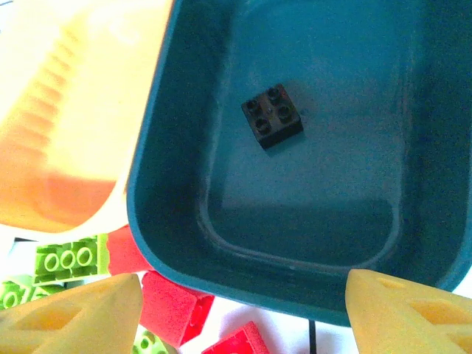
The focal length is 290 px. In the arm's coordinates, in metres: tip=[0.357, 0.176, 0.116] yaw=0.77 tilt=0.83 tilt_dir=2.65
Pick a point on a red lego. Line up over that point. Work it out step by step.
Red lego: pixel (245, 341)
Spot straight below the gripper: (275, 282)
Gap right in the image ~ -0.026 m
Gap up in the image ~ -0.032 m
Image right, in the arm's axes = (cos(yaw), sin(yaw)) = (cos(0.77), sin(0.77)) = (0.718, 0.696)
Image up, in the arm's axes = (-sin(yaw), cos(yaw)) = (-0.696, 0.718)
Move = gap right * image right + gap up * image up = -0.026 * (0.718, 0.696) + (-0.032) * (-0.696, 0.718) = (0.004, -0.041) m
Target = tip + move = (0.357, 0.176) + (0.004, -0.041) = (0.361, 0.135) m
Length of the move = sqrt(0.004**2 + (-0.041)**2) = 0.041 m
Lined up already (within 0.02 m)? 0.041 >= 0.02, so no
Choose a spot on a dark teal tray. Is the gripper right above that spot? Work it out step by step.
Dark teal tray: pixel (240, 221)
Spot straight below the gripper: (275, 282)
Gap right in the image ~ -0.032 m
Gap up in the image ~ 0.040 m
Image right, in the arm's axes = (cos(yaw), sin(yaw)) = (cos(0.77), sin(0.77)) = (0.718, 0.696)
Image up, in the arm's axes = (-sin(yaw), cos(yaw)) = (-0.696, 0.718)
Move = gap right * image right + gap up * image up = -0.032 * (0.718, 0.696) + 0.040 * (-0.696, 0.718) = (-0.051, 0.006) m
Target = tip + move = (0.357, 0.176) + (-0.051, 0.006) = (0.306, 0.182) m
Length of the move = sqrt((-0.051)**2 + 0.006**2) = 0.051 m
Lined up (within 0.02 m)? 0.051 >= 0.02, so no
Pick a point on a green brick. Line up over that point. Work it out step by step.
Green brick: pixel (79, 259)
Spot straight below the gripper: (275, 282)
Gap right in the image ~ -0.154 m
Gap up in the image ~ 0.015 m
Image right, in the arm's axes = (cos(yaw), sin(yaw)) = (cos(0.77), sin(0.77)) = (0.718, 0.696)
Image up, in the arm's axes = (-sin(yaw), cos(yaw)) = (-0.696, 0.718)
Move = gap right * image right + gap up * image up = -0.154 * (0.718, 0.696) + 0.015 * (-0.696, 0.718) = (-0.121, -0.096) m
Target = tip + move = (0.357, 0.176) + (-0.121, -0.096) = (0.236, 0.080) m
Length of the move = sqrt((-0.121)**2 + (-0.096)**2) = 0.154 m
Lined up already (within 0.02 m)? 0.154 >= 0.02, so no
